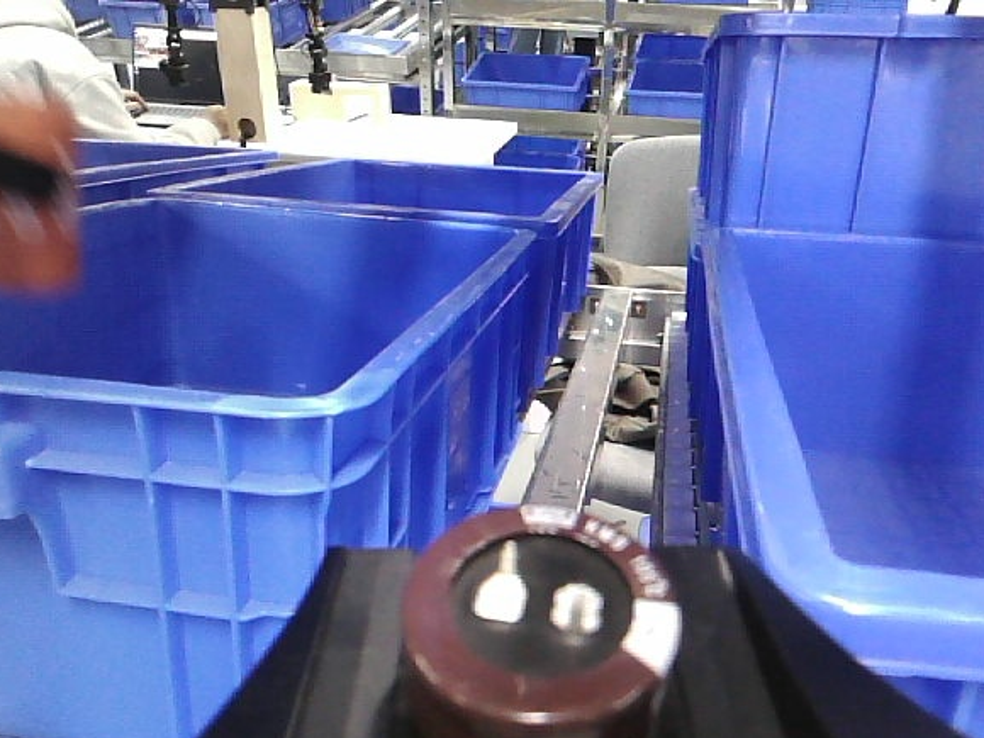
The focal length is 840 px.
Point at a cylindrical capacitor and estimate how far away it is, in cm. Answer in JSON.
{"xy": [543, 620], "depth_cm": 8.5}
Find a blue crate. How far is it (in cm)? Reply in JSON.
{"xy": [197, 474], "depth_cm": 27.1}
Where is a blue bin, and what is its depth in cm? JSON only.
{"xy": [117, 170], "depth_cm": 78.8}
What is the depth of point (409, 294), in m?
0.662
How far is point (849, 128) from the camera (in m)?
0.556
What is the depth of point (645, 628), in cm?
8.3
